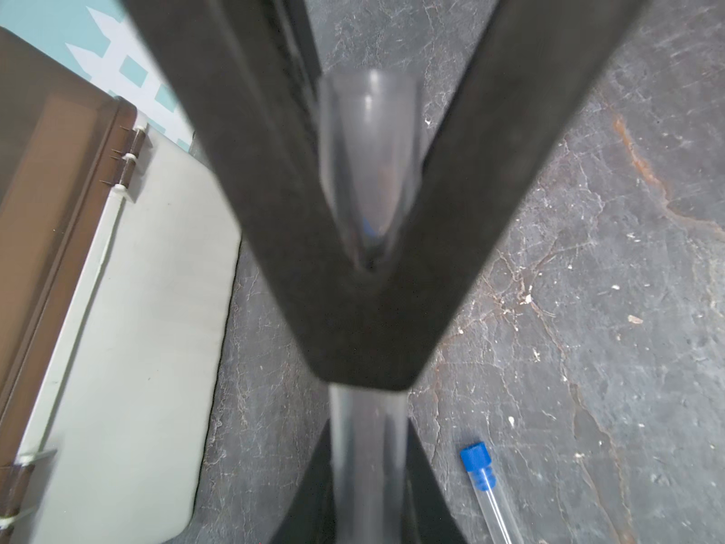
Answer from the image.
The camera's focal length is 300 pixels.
### Depth of the point at (546, 246) from the viewer? Use centimetres.
20.4

### Depth of the point at (44, 219) from the viewer? Use centimetres.
21.0

### Depth of the point at (50, 113) from the viewer? Use centimetres.
21.5

